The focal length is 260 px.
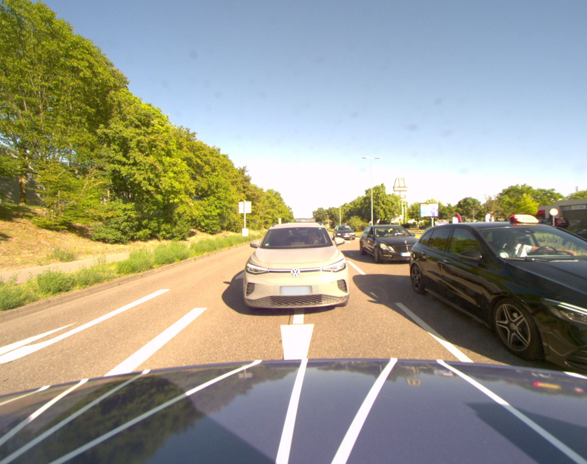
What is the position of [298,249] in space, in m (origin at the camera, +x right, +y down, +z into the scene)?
(0.11, 0.35, 5.32)

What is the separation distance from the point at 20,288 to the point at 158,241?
12.8 metres

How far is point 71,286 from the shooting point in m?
6.69

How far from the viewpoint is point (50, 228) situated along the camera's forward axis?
13679mm

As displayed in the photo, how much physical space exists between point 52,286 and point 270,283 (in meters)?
5.29

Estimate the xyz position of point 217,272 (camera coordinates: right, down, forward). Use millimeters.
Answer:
(-2841, 1538, 10185)

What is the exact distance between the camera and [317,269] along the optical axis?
4389 mm

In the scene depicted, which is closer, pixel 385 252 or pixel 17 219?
pixel 385 252

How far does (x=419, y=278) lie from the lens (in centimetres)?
534

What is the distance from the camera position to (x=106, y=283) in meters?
7.58

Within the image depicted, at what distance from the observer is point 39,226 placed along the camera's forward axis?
13060mm

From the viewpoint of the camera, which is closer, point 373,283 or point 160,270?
point 373,283

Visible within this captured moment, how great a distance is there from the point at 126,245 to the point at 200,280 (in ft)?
33.2

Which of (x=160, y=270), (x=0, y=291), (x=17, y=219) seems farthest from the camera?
(x=17, y=219)

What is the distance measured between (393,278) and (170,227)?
17034 millimetres

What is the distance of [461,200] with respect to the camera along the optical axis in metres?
62.5

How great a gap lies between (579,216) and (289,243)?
54.8 meters

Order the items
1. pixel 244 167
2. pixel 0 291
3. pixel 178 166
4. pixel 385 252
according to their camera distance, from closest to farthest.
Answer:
1. pixel 0 291
2. pixel 385 252
3. pixel 178 166
4. pixel 244 167

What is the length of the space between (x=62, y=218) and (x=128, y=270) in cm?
854

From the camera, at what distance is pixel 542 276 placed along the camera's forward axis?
125 inches

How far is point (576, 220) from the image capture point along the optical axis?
38.7 metres

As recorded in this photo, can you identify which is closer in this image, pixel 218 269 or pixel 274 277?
pixel 274 277

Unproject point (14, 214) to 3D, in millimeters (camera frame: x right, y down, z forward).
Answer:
(-14032, -904, 13957)
